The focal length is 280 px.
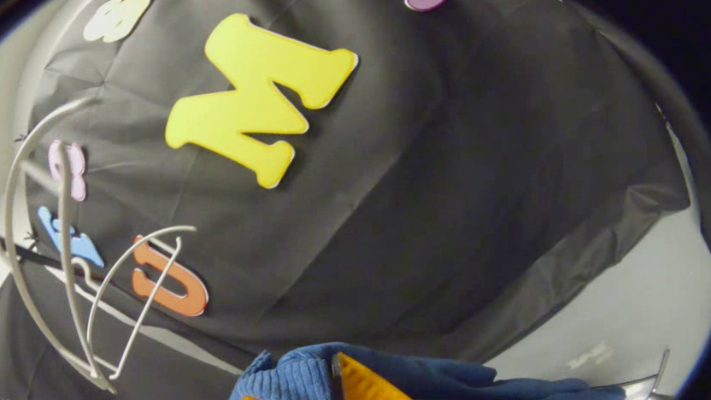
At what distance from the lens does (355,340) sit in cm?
83.7

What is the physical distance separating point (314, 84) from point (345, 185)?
0.24 m

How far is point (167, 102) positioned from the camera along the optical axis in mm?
462

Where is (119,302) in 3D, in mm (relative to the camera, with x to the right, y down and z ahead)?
(-934, 414, 725)

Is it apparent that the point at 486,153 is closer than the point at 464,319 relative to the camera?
Yes

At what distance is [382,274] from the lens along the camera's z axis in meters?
0.71

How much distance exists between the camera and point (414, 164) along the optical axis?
22.37 inches

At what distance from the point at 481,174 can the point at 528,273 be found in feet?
1.75

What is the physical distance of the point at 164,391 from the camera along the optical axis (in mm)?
478

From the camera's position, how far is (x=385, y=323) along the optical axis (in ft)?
2.66

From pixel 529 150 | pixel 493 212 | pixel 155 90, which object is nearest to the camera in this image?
pixel 155 90

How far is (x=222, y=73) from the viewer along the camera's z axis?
449mm

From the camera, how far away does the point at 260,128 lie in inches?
19.85

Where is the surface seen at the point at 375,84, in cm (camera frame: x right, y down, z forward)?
(4.4, -25.1, 48.4)

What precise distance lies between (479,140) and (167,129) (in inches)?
26.37

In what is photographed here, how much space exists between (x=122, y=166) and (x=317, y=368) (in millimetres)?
722

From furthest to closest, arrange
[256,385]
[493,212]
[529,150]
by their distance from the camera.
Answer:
1. [493,212]
2. [529,150]
3. [256,385]

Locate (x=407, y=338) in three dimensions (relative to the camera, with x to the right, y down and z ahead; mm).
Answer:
(205, 555, 878)

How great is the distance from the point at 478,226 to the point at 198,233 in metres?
0.71

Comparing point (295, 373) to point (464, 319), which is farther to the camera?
point (464, 319)

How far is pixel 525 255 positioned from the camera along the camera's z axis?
29.52 inches

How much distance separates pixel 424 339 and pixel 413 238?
0.56 meters

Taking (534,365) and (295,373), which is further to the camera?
(534,365)
